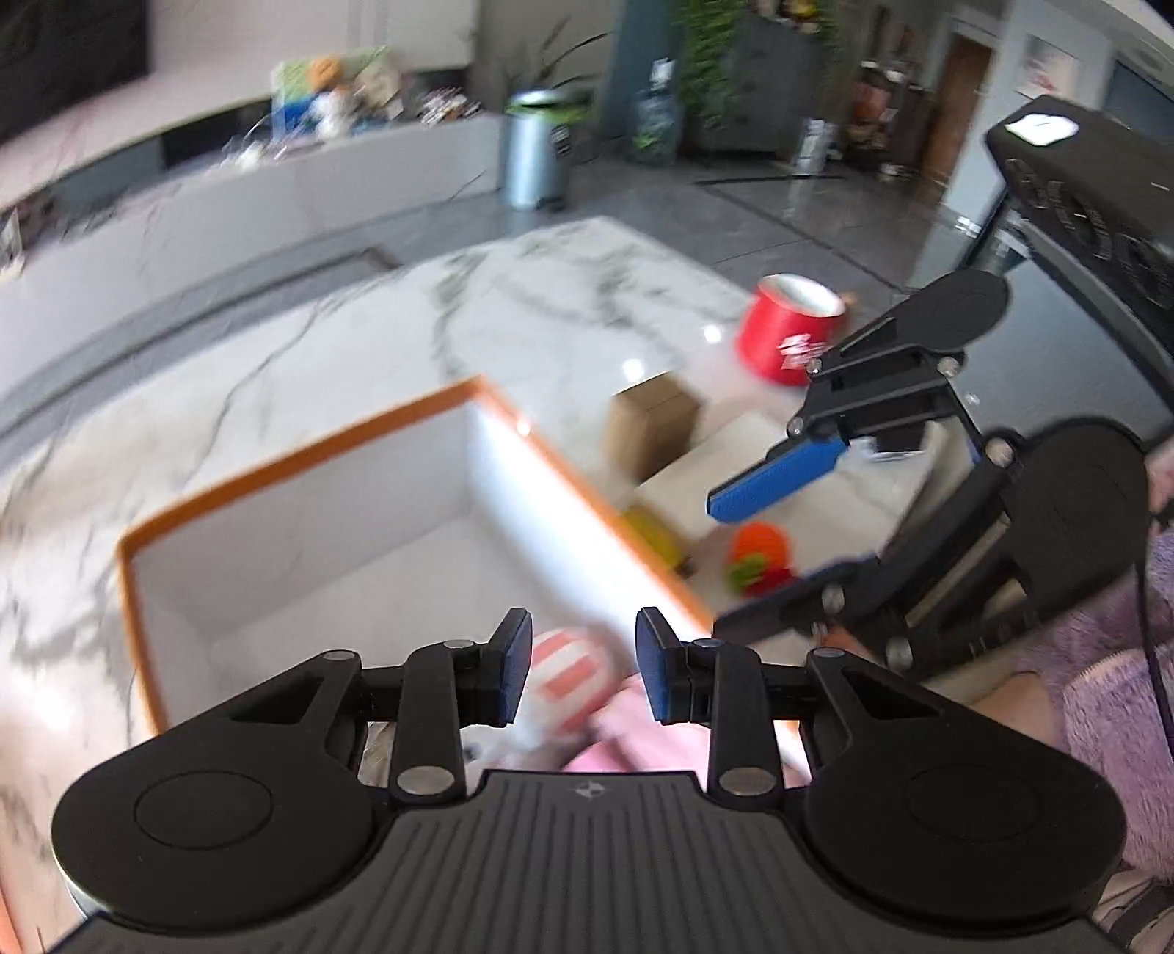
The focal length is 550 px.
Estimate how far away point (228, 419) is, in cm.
40.7
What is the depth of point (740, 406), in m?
0.510
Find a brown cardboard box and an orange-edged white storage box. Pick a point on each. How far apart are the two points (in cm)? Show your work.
Brown cardboard box: at (654, 415), depth ~ 39.3 cm
Orange-edged white storage box: at (397, 534), depth ~ 34.4 cm
Gap across the image ~ 19.1 cm
Depth gap = 39.3 - 34.4 = 4.9 cm
Straight-line distance = sqrt(gap across the image**2 + depth gap**2) = sqrt(19.1**2 + 4.9**2) = 19.7 cm
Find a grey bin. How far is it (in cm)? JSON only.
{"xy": [544, 117], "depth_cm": 162.1}
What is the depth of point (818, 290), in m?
0.516
